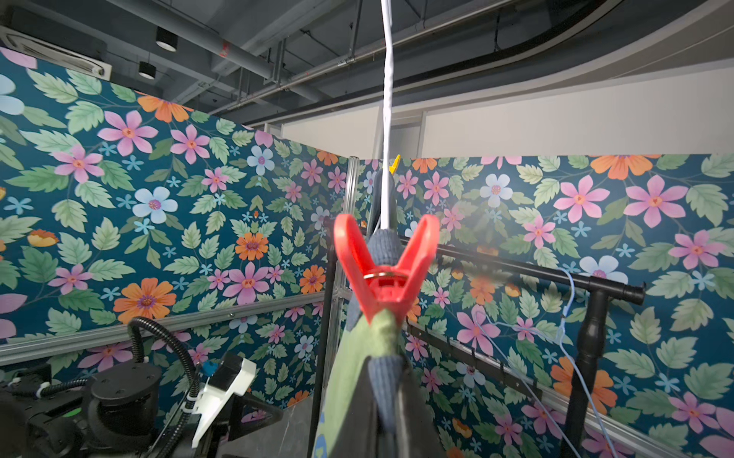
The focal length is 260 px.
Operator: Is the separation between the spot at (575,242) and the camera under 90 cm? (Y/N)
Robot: Y
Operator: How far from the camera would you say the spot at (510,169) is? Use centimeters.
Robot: Roughly 67.9 cm.
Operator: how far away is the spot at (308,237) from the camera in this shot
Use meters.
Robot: Roughly 1.003 m.
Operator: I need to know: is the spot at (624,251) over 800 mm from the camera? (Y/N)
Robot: N
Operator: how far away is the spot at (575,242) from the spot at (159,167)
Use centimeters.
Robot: Around 103.5 cm, point to point.
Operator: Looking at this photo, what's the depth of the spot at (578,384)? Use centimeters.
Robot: Roughly 36.6 cm.
